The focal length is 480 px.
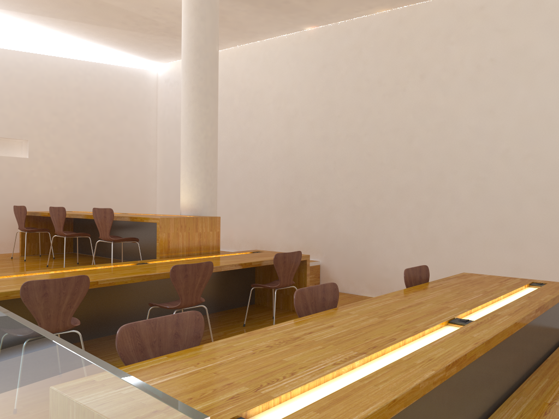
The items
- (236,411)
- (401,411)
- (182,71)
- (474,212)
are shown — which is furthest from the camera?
(182,71)

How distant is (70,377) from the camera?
45.3 inches

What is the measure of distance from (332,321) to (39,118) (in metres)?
6.59

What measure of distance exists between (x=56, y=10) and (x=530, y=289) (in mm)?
6273

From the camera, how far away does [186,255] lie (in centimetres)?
475

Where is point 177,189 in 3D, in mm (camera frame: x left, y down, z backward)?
(1776, -346, -8401)

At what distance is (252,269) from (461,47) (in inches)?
130

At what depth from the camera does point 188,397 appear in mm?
1293

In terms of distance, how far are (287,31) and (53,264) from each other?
14.0 feet

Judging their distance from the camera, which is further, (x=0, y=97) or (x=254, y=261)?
(x=0, y=97)

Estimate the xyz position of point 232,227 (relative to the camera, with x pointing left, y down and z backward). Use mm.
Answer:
(733, 284, -7510)

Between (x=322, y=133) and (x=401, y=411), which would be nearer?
(x=401, y=411)

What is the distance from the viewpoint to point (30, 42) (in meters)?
7.21

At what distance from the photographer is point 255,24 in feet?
21.2

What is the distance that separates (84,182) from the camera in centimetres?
776

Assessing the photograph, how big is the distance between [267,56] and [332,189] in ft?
7.41

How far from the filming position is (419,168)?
551cm

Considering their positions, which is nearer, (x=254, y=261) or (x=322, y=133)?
(x=254, y=261)

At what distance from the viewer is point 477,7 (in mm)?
5088

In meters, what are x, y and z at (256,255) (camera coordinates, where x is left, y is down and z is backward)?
(0.23, 0.46, -4.84)

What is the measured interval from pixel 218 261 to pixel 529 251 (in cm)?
304

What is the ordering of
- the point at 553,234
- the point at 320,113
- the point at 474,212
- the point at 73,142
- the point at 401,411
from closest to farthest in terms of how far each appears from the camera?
the point at 401,411 → the point at 553,234 → the point at 474,212 → the point at 320,113 → the point at 73,142

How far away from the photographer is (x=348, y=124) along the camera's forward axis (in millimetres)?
6134
